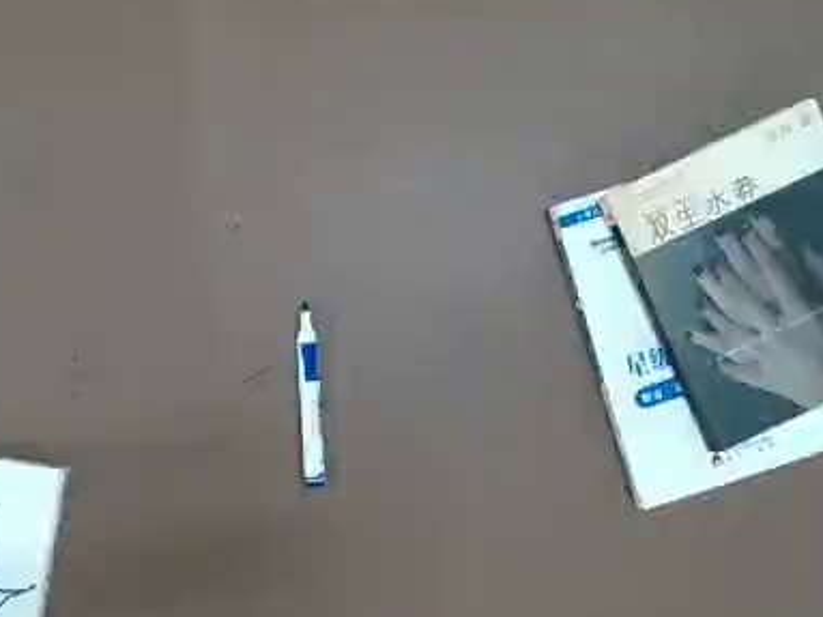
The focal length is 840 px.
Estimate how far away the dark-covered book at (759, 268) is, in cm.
62.0
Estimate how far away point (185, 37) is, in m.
0.606
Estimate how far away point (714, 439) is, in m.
0.616
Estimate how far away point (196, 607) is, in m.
0.634
